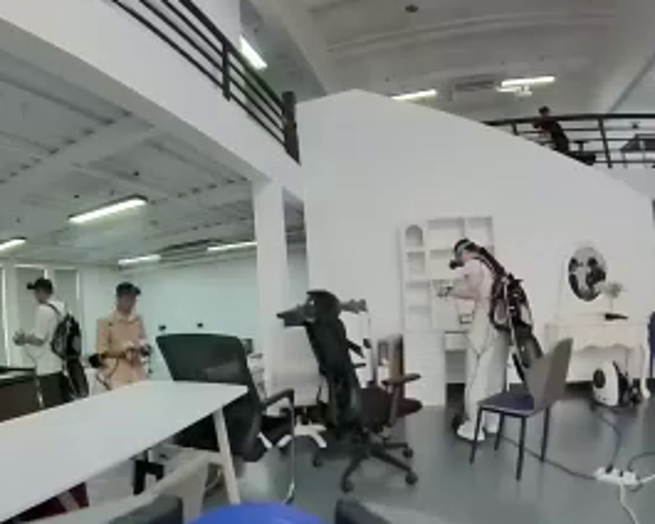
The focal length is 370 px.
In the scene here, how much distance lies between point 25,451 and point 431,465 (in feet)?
7.335

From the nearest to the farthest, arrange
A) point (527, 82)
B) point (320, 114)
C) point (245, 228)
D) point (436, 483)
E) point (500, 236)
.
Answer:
point (436, 483) < point (500, 236) < point (320, 114) < point (245, 228) < point (527, 82)

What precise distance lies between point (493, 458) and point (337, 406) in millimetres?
1166

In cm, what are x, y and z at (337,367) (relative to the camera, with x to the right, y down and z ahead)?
(6.5, 58.4, 204.5)

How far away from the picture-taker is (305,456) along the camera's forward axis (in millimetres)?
2388

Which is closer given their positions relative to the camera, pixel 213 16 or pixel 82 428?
pixel 82 428

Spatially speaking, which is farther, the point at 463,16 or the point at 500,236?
the point at 463,16

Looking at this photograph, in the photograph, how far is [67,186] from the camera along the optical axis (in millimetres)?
3506

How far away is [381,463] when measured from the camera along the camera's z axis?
2254mm

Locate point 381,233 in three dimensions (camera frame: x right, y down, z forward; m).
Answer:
(0.610, -0.321, 4.269)

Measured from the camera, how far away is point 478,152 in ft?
13.436

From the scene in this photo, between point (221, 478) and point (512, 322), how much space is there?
2.223 m

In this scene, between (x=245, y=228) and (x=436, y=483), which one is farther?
(x=245, y=228)

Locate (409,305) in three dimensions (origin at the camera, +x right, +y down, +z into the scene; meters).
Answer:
(0.888, 0.455, 4.061)

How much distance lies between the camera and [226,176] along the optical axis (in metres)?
4.268

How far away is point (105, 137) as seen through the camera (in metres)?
2.574

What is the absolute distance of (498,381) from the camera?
259.9cm

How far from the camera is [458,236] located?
158.26 inches

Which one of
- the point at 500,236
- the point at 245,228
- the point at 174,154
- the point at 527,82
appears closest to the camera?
the point at 174,154

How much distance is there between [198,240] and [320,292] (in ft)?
14.264

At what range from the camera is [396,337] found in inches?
148.55

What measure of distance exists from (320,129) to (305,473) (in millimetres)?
3863

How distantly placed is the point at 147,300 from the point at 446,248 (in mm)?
5325
